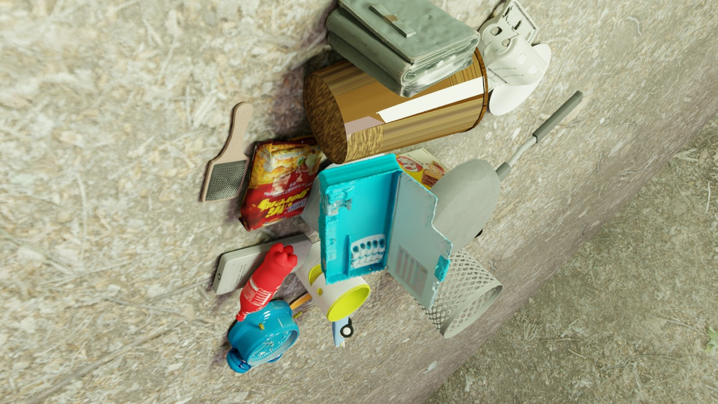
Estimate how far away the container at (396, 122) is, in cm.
57.4
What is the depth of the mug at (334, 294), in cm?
82.8
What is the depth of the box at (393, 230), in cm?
64.4
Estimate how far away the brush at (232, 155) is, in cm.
56.3
